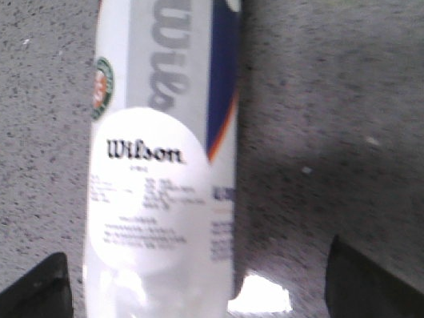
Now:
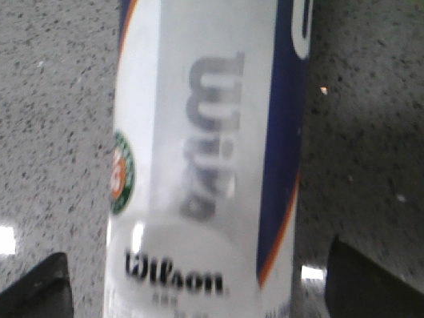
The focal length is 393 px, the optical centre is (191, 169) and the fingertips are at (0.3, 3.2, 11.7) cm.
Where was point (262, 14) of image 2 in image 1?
out of view
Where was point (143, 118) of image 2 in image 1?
[119, 42]
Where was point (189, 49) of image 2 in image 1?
out of view
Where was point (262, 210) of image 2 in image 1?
[208, 106]
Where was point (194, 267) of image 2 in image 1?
[159, 143]
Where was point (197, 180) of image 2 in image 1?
[160, 82]
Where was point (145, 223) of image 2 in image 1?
[122, 114]
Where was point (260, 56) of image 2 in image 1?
out of view
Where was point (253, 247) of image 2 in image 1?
[203, 132]
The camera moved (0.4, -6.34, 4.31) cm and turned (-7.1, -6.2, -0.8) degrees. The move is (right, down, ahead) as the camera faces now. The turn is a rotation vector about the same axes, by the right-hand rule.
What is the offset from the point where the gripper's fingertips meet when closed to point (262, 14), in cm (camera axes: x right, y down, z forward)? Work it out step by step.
Match in image 1: out of view, so can't triangulate
Estimated depth ~ 12.2 cm
Right of the camera = (x - centre x) * depth / focal length = (262 - 191) * 12.2 / 393 = 2.2 cm
Down from the camera = (y - centre y) * depth / focal length = (14 - 169) * 12.2 / 393 = -4.8 cm
From the fingertips = (right, down, depth) - fingertips = (2.2, -4.8, 12.2) - (0.3, 3.2, 11.7) = (1.9, -8.0, 0.5) cm
Would closing now pinch that exact spot? no
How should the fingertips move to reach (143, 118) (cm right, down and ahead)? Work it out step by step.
Match in image 1: (119, 42)
Lens distortion: small
With the camera's turn undone = (119, 42) rotated by (7.1, 6.2, 0.8) degrees = (162, -13)
Parallax in y = -13 - 118 = -131 px
Pixels from centre = -13 - 169 = -182 px
Depth = (focal length * move down - pixels from centre * move ahead) / parallax = (393 * (-6.34) - (-182) * 4.31) / (-131) = (-2491.62 - (-784.42)) / (-131) = -1707.2 / (-131) = 13.0 cm
Right of the camera = (x - centre x) * depth / focal length = (143 - 191) * 13.0 / 393 = -1.6 cm
Down from the camera = (y - centre y) * depth / focal length = (118 - 169) * 13.0 / 393 = -1.7 cm
From the fingertips = (right, down, depth) - fingertips = (-1.6, -1.7, 13.0) - (0.3, 3.2, 11.7) = (-1.9, -4.9, 1.3) cm
Would closing now pinch that exact spot? no
